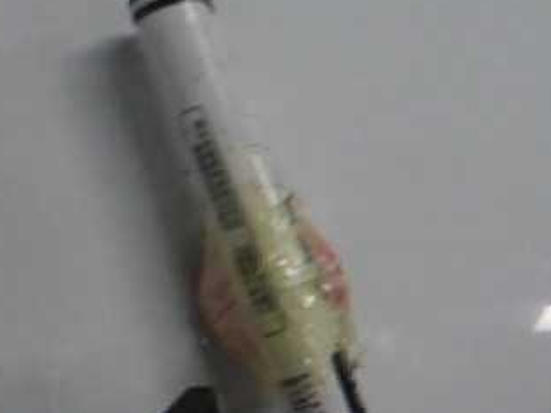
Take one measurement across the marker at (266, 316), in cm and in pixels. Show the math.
Actual size ≈ 3.2 cm
Opposite edges: (213, 335), (346, 288)
Apparent size = sqrt((346 - 213)^2 + (335 - 288)^2) = 141 px
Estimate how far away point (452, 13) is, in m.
0.227
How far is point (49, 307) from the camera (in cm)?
17.6
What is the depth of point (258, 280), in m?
0.177
